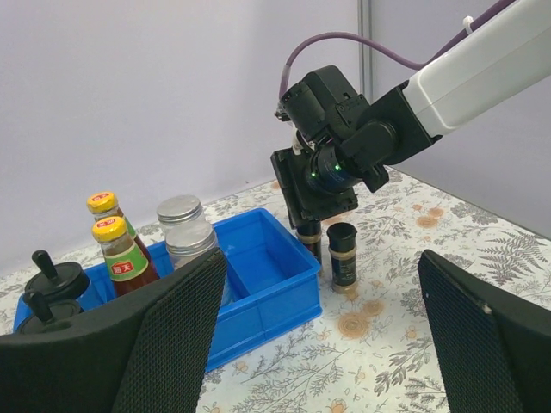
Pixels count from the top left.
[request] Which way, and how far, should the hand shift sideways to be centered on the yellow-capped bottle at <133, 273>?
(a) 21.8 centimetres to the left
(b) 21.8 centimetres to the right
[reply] (a) 21.8 centimetres to the left
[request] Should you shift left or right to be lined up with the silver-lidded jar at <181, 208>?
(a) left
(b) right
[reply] (a) left
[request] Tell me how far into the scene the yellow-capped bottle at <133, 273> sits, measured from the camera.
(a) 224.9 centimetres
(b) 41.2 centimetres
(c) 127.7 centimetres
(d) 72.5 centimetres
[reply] (b) 41.2 centimetres
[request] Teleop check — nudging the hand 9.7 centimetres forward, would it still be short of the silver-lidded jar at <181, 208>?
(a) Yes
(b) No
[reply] (a) Yes
